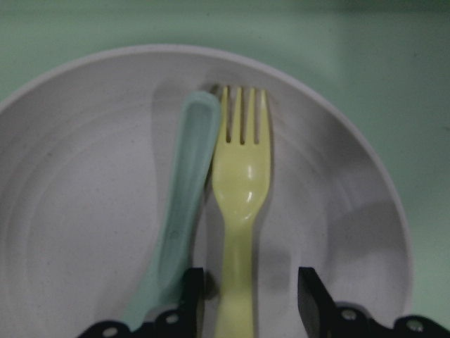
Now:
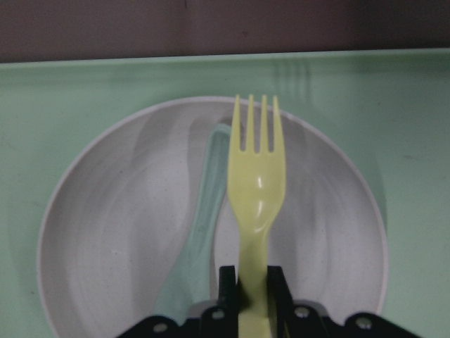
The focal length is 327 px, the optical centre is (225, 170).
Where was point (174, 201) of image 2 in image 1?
[130, 196]
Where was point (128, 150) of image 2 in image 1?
[60, 120]
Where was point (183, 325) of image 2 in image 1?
on the gripper
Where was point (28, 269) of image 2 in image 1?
out of view
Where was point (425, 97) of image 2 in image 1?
out of view
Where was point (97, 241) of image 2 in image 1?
[21, 248]
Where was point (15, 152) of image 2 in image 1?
out of view
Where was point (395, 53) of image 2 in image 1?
out of view
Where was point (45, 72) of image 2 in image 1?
out of view
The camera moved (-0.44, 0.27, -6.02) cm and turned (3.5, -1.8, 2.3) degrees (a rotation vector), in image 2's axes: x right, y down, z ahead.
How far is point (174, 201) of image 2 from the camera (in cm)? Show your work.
Match in image 1: (130, 196)
Lens distortion: small
With the camera's turn undone = (130, 196) rotated by (-3.5, 1.8, -2.3) degrees = (142, 220)
Disparity in x = 142 - 174 = -32 px
Pixels from centre = 142 - 225 = -83 px
Depth = (focal length · move right - pixels from centre · move ahead) / disparity = (327 · (-0.44) - (-83) · (-6.02)) / (-32) = (-143.88 - 499.66) / (-32) = -643.54 / (-32) = 20.1 cm
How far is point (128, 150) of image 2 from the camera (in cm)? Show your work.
Match in image 1: (60, 120)
Lens distortion: small
With the camera's turn undone = (60, 120) rotated by (-3.5, 1.8, -2.3) degrees = (72, 147)
Disparity in x = 72 - 128 = -56 px
Pixels from centre = 72 - 225 = -153 px
Depth = (focal length · move right - pixels from centre · move ahead) / disparity = (327 · (-0.44) - (-153) · (-6.02)) / (-56) = (-143.88 - 921.06) / (-56) = -1064.94 / (-56) = 19.0 cm
